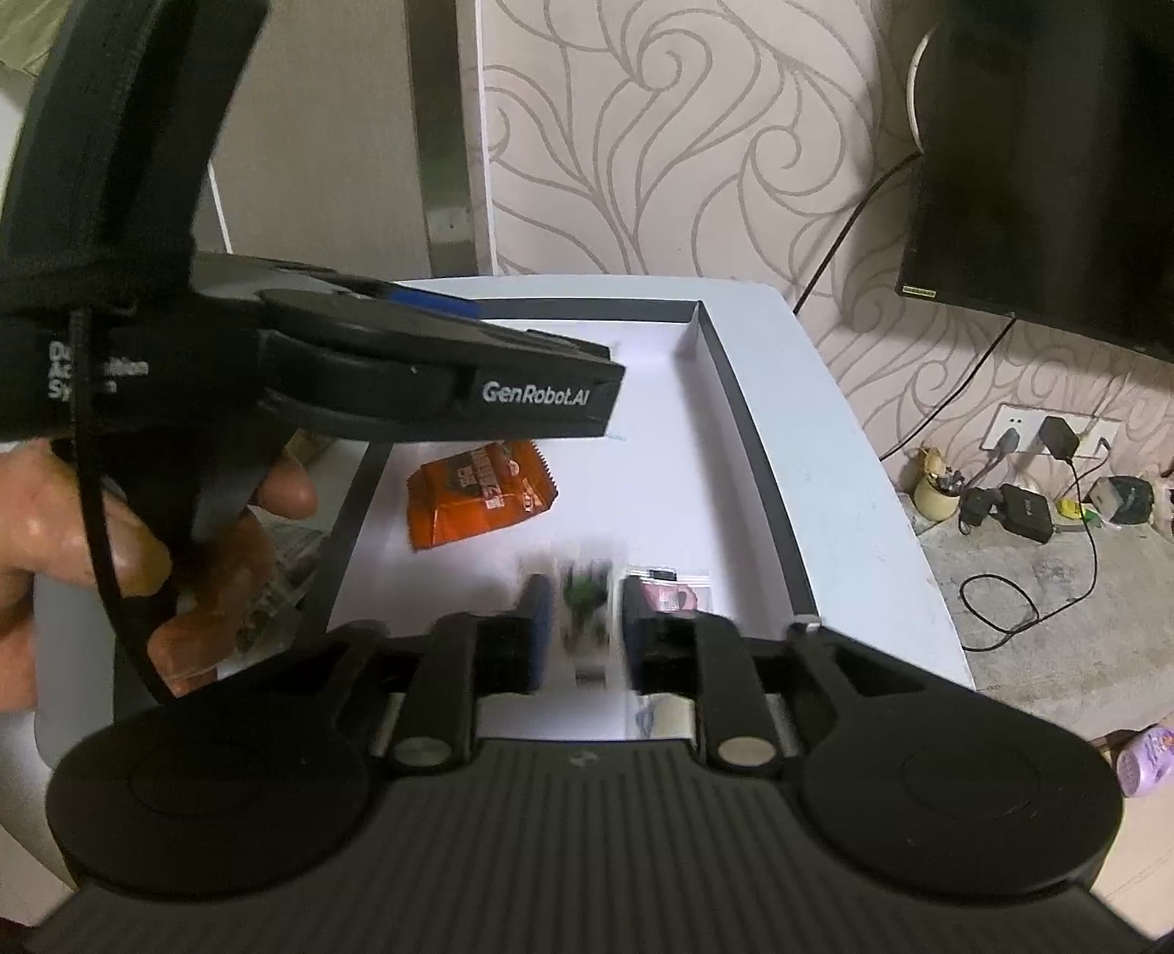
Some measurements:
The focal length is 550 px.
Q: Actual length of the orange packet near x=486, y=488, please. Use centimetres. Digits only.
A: 6.3
